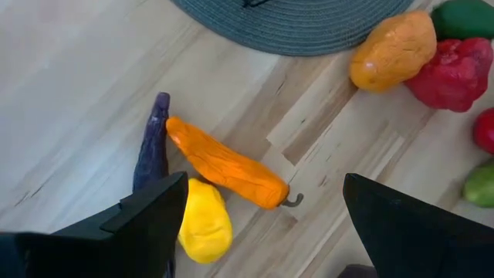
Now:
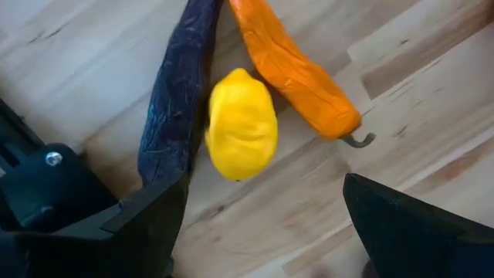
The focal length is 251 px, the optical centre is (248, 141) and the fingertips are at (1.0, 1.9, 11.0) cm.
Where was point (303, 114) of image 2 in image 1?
[245, 197]
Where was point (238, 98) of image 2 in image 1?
[195, 206]
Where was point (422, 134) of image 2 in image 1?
[339, 178]
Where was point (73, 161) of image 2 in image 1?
out of view
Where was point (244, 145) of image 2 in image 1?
[208, 238]
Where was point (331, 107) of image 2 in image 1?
[264, 188]
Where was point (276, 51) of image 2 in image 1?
[214, 161]
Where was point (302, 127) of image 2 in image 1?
[248, 204]
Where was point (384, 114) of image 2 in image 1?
[307, 173]
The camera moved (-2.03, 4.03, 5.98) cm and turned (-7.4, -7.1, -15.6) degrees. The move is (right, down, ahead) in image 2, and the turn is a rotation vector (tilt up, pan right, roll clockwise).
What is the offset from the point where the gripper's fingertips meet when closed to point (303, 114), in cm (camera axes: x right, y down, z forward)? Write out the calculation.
In image 1: (245, 197)
Lens distortion: small
With the camera's turn undone = (245, 197) rotated by (7.4, 7.1, 15.6) degrees = (265, 166)
Disparity in y = 166 - 114 = 52 px
Pixels from centre = 166 - 141 = 25 px
Depth = (focal length * move down - pixels from centre * move ahead) / disparity = (251 * 4.03 - 25 * 5.98) / 52 = (1011.53 - 149.5) / 52 = 862.03 / 52 = 16.6 cm
Right of the camera = (x - centre x) * depth / focal length = (303 - 248) * 16.6 / 251 = 3.6 cm
Down from the camera = (y - centre y) * depth / focal length = (114 - 141) * 16.6 / 251 = -1.8 cm
From the fingertips = (right, down, depth) - fingertips = (3.6, -1.8, 16.6) - (1.0, 1.9, 11.0) = (2.6, -3.7, 5.6) cm
Between the fingers? no
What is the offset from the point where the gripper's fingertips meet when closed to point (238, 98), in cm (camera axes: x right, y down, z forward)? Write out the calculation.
In image 1: (195, 206)
Lens distortion: small
With the camera's turn undone = (195, 206) rotated by (7.4, 7.1, 15.6) degrees = (217, 160)
Disparity in y = 160 - 98 = 62 px
Pixels from centre = 160 - 141 = 19 px
Depth = (focal length * move down - pixels from centre * move ahead) / disparity = (251 * 4.03 - 19 * 5.98) / 62 = (1011.53 - 113.62) / 62 = 897.91 / 62 = 14.5 cm
Right of the camera = (x - centre x) * depth / focal length = (238 - 248) * 14.5 / 251 = -0.6 cm
Down from the camera = (y - centre y) * depth / focal length = (98 - 141) * 14.5 / 251 = -2.5 cm
From the fingertips = (right, down, depth) - fingertips = (-0.6, -2.5, 14.5) - (1.0, 1.9, 11.0) = (-1.6, -4.4, 3.5) cm
Between the fingers? no
